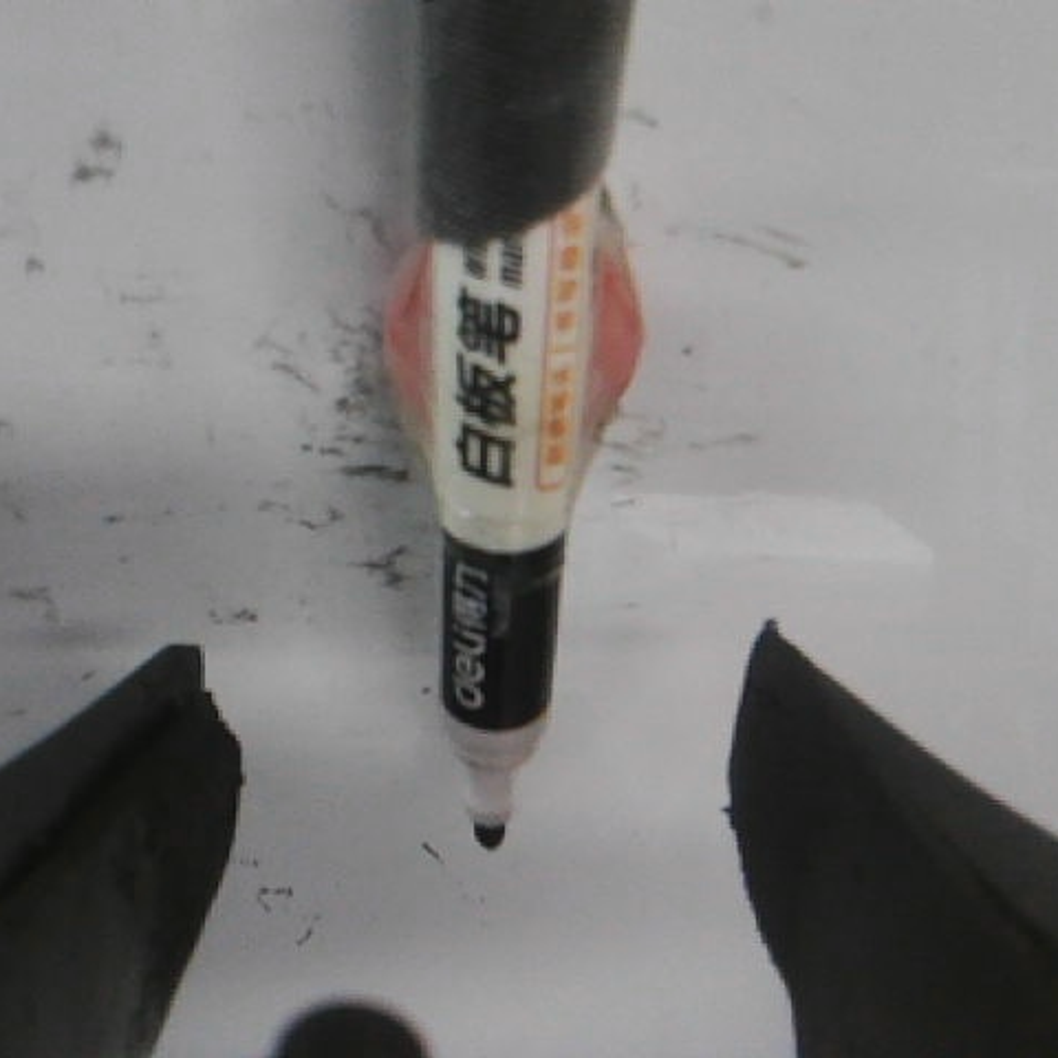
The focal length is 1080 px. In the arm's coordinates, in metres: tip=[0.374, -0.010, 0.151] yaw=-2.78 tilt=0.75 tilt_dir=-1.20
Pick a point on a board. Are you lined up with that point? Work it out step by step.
Board: at (929, 331)
Spot straight below the gripper: (477, 822)
Error right in the image ≈ 0.052 m
Error up in the image ≈ 0.054 m
Image right, in the arm's axes = (cos(yaw), sin(yaw)) = (cos(-2.78), sin(-2.78)) = (-0.935, -0.354)
Image up, in the arm's axes = (-sin(yaw), cos(yaw)) = (0.354, -0.935)
Move = error right · image right + error up · image up = 0.052 · (-0.935, -0.354) + 0.054 · (0.354, -0.935) = (-0.030, -0.069) m
Goal = tip + move = (0.374, -0.010) + (-0.030, -0.069) = (0.344, -0.079) m
Distance to move = √((-0.030)² + (-0.069)²) = 0.075 m
Lined up (within 0.02 m)? 0.075 ≥ 0.02, so no
